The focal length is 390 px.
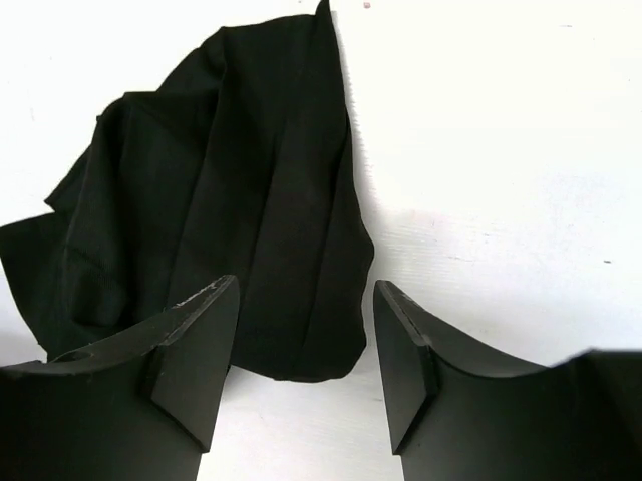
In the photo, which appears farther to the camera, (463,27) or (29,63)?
(29,63)

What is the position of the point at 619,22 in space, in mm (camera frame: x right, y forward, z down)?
(208, 272, -157)

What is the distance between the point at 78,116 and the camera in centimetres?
38.5

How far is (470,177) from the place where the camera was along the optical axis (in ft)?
0.993

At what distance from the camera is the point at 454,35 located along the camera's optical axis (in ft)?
0.974

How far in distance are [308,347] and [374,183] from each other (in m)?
0.142

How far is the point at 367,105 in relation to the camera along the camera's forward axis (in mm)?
316

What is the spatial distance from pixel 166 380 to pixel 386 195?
26.1cm

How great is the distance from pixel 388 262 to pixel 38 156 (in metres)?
0.372

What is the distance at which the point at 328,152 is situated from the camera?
314mm

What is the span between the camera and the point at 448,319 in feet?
1.034

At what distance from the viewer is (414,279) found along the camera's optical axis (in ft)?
1.049

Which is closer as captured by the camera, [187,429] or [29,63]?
[187,429]

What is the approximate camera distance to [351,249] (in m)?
0.310

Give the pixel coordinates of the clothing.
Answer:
[231,170]

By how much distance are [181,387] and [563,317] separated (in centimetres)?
30.0

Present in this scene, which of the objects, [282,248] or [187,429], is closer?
[187,429]

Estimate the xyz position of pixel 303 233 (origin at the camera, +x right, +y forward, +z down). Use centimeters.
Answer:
(-1.4, 31.8, -1.0)
